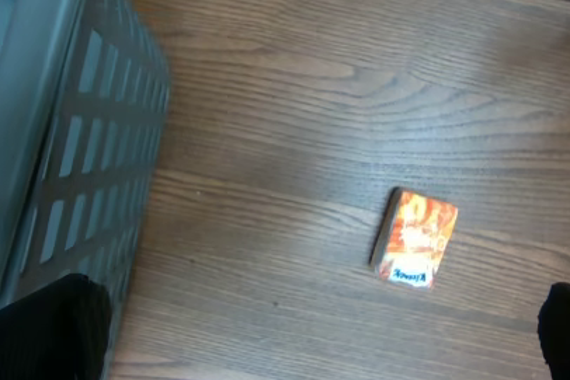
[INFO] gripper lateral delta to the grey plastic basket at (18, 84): left 8 cm
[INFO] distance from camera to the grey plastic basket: 12 cm
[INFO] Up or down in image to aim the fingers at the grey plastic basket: up
